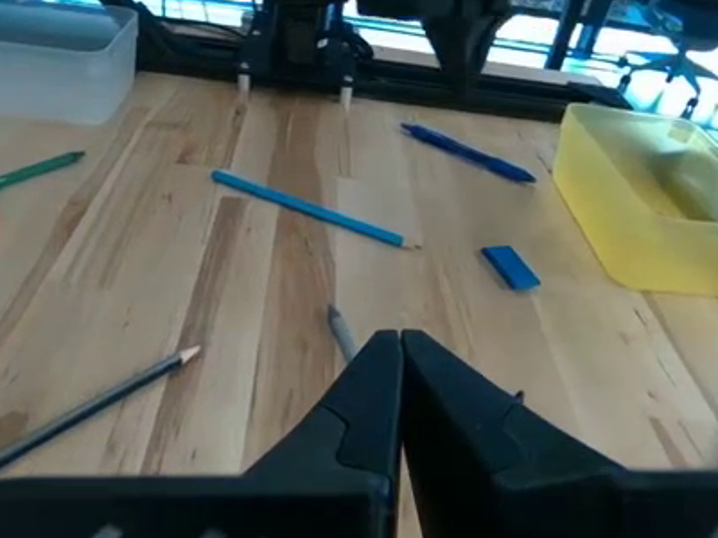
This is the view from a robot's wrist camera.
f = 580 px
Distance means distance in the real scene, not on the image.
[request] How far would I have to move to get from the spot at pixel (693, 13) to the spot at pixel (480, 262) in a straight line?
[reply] 3.221 meters.
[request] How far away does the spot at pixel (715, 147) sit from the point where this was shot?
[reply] 0.509 meters.
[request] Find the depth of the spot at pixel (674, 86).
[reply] 3.433 meters.
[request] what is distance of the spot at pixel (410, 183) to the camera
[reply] 0.503 meters.
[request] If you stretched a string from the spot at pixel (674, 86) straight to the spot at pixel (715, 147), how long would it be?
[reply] 3.454 meters.
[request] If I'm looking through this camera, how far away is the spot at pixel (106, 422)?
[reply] 0.278 meters.
